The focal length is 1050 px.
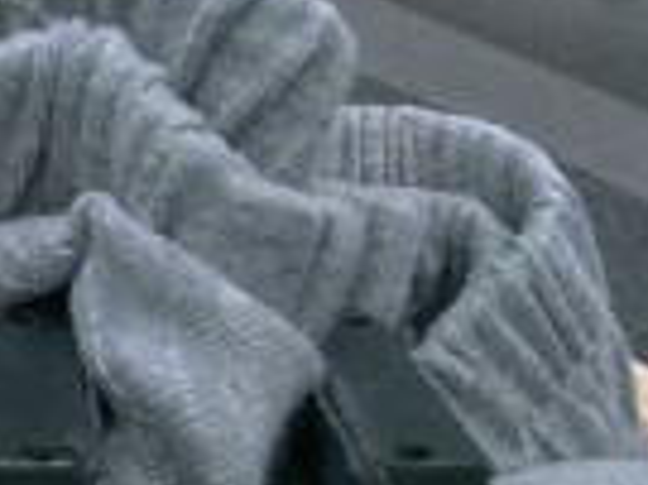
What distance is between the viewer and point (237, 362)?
0.092 m

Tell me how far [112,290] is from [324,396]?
0.021 m

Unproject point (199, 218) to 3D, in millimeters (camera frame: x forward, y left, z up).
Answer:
(102, 12, 2)

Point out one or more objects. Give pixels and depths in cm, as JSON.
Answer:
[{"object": "grey garment", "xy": [204, 458], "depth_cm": 8.5}]

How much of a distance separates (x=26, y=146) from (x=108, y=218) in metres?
0.017

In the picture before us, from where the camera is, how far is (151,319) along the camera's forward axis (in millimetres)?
91

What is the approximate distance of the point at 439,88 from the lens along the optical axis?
1.597 metres

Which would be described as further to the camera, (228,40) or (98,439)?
(228,40)

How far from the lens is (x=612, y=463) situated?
4.95 inches

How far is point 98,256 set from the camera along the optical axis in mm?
92

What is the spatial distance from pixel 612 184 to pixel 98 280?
1.490 metres

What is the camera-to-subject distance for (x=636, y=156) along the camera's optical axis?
158.5cm

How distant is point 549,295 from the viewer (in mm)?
130

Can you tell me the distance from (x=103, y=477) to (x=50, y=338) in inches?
0.59

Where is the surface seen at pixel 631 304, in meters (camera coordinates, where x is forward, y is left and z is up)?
(1.367, -0.358, -0.078)

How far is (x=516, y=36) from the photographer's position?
5.700 feet
